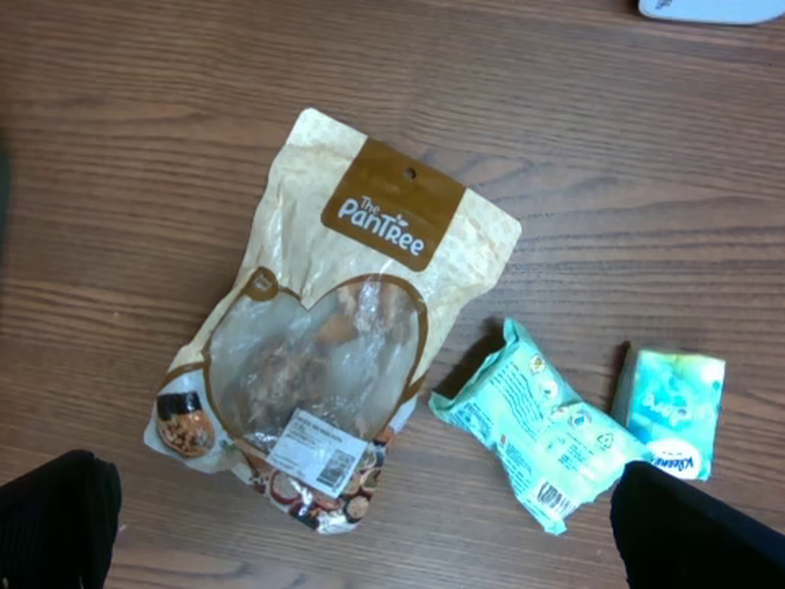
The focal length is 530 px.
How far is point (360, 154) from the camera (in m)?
0.322
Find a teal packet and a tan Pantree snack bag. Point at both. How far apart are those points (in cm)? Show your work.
Teal packet: at (563, 449), depth: about 31.0 cm
Tan Pantree snack bag: at (381, 244), depth: about 30.5 cm
Gap in the image plane: about 16.0 cm
Depth gap = 31.0 - 30.5 = 0.5 cm
Distance = sqrt(gap in the image plane^2 + depth gap^2) = sqrt(16.0^2 + 0.5^2) = 16.0 cm
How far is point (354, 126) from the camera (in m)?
0.337
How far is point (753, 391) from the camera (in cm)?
33.2
